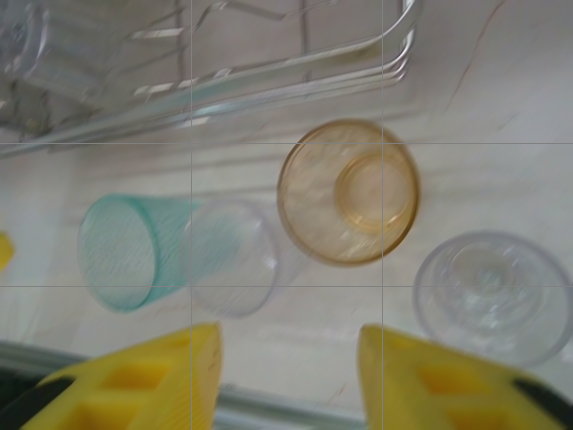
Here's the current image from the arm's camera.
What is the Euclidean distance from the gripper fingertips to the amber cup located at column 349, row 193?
17.0 cm.
